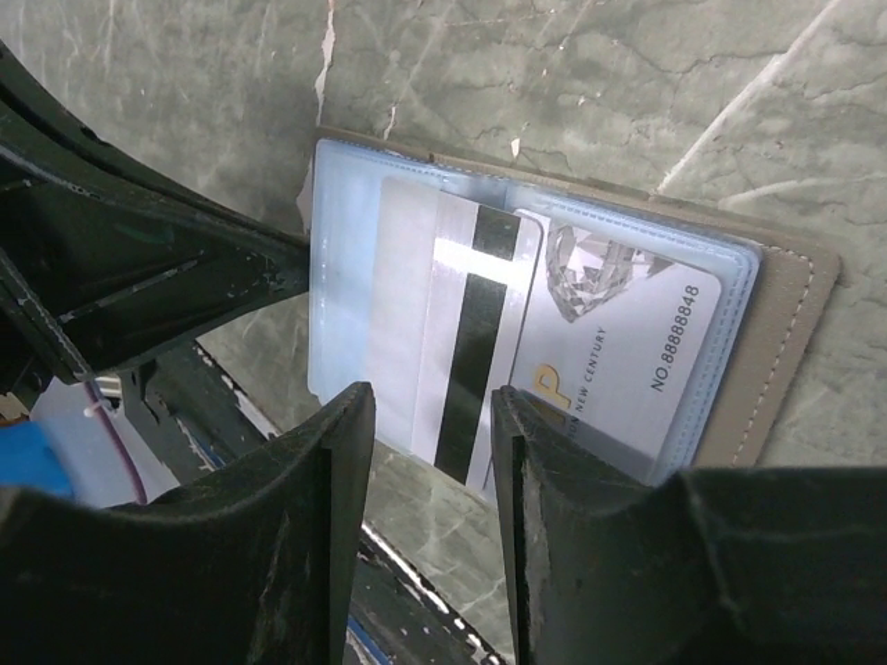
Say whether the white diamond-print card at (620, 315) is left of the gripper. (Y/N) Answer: N.
